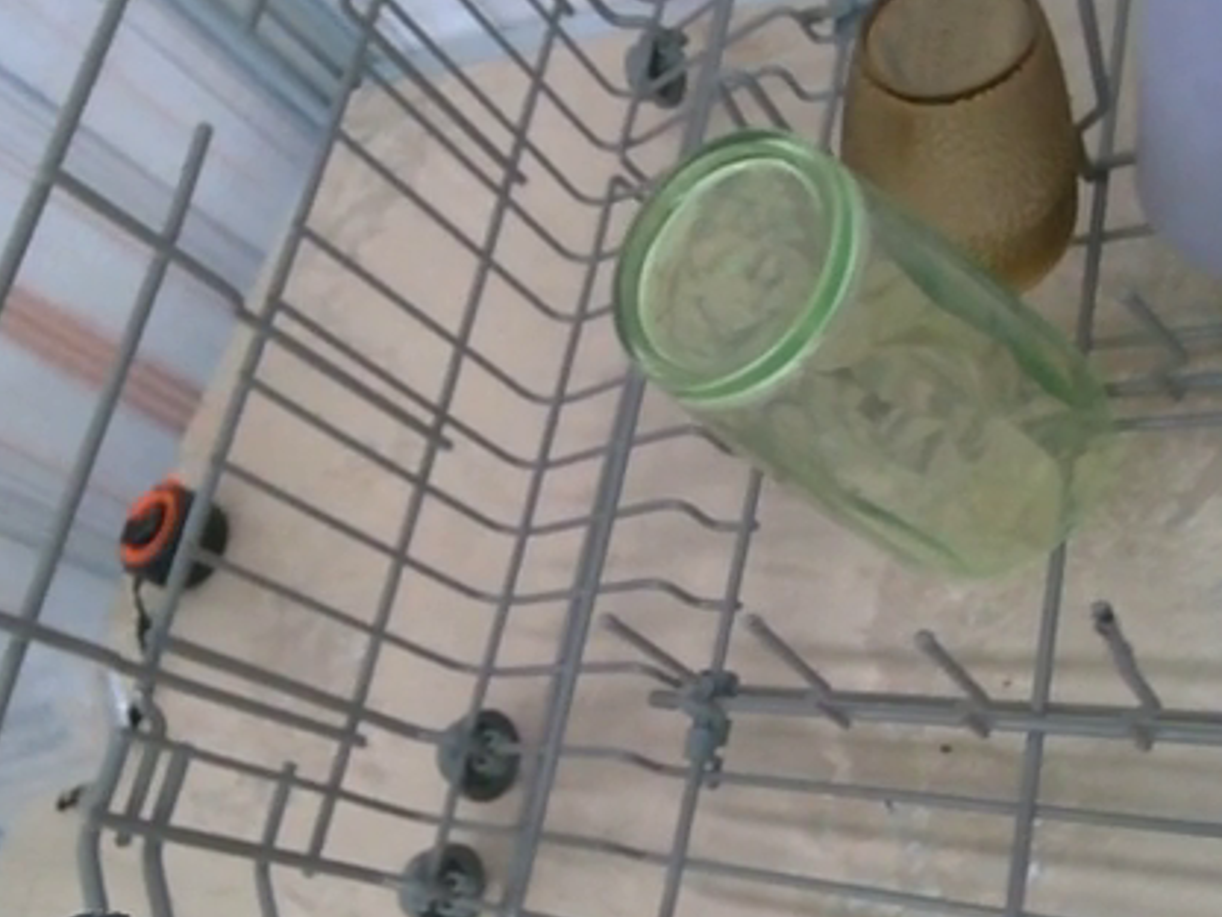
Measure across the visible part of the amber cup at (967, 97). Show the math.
Actual span ≈ 7.7 cm
Edge pixels: (864, 18), (1076, 180)
Span in pixels = √((1076 − 864)² + (180 − 18)²) = 267 px
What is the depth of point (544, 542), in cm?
50.1
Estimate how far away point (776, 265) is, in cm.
24.2
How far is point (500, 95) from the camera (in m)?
0.66
